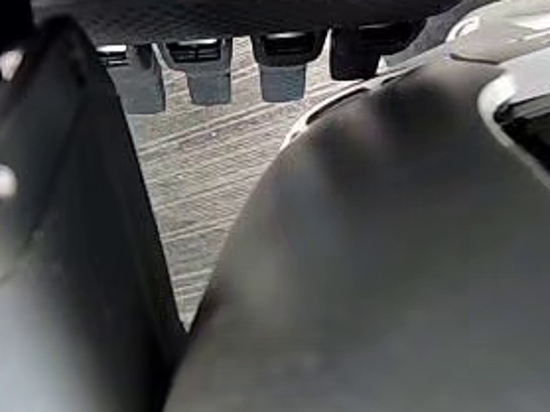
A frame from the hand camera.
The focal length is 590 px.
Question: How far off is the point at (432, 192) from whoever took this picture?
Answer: Close to 9 cm.

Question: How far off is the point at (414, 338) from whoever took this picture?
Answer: Close to 7 cm.

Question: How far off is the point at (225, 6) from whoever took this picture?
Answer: Close to 9 cm.

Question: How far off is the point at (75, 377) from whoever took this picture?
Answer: Close to 6 cm.

